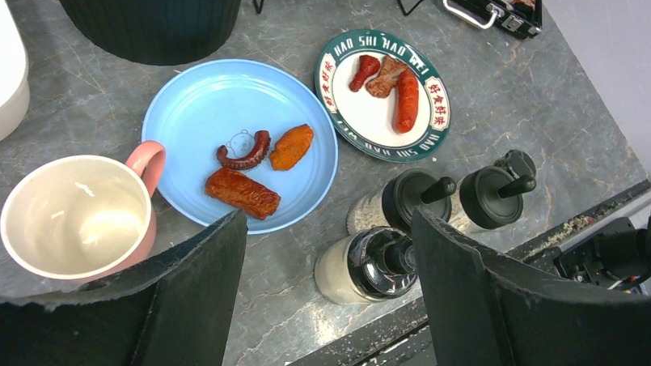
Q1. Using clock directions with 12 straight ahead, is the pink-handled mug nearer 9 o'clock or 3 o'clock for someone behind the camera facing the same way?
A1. 9 o'clock

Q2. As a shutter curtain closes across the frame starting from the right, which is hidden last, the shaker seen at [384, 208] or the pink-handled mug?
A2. the pink-handled mug

